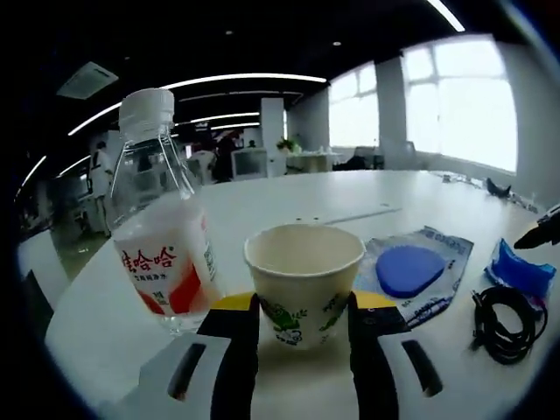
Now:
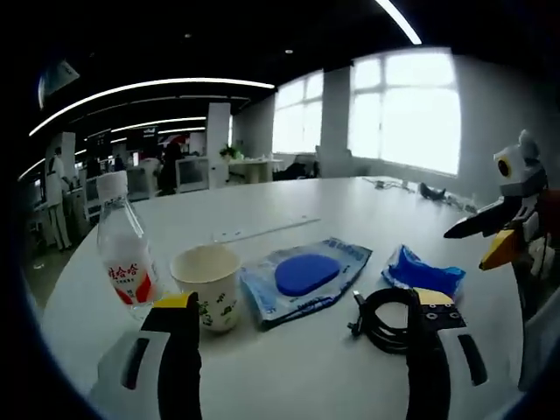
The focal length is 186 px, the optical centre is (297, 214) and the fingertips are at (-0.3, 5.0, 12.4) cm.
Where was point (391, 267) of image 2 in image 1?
[494, 262]
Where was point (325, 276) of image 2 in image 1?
[436, 272]
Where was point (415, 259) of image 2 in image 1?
[513, 254]
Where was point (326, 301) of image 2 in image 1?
[442, 303]
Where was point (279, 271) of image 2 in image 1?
[380, 265]
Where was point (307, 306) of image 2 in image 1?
[424, 311]
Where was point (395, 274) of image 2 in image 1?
[496, 271]
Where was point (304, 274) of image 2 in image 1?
[412, 269]
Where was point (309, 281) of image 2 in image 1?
[419, 278]
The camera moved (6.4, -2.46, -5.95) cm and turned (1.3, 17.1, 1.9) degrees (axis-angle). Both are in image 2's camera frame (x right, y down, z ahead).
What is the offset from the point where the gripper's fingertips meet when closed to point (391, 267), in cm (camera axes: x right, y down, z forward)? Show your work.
Same point in image 1: (494, 262)
Lens distortion: too large to triangulate
Depth by eye ≈ 26.6 cm
Right of the camera ≈ 15.3 cm
Down from the camera ≈ 8.5 cm
Offset = (right, down, depth) - fingertips = (15.3, 8.5, 26.6) - (-0.3, 5.0, 12.4) = (15.6, 3.5, 14.2) cm
Between the fingers? no
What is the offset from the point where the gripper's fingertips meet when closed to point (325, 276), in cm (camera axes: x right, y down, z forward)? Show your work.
Same point in image 1: (436, 272)
Lens distortion: too large to triangulate
Depth by eye ≈ 26.3 cm
Right of the camera ≈ 4.2 cm
Down from the camera ≈ 9.1 cm
Offset = (right, down, depth) - fingertips = (4.2, 9.1, 26.3) - (-0.3, 5.0, 12.4) = (4.5, 4.1, 13.9) cm
Between the fingers? no
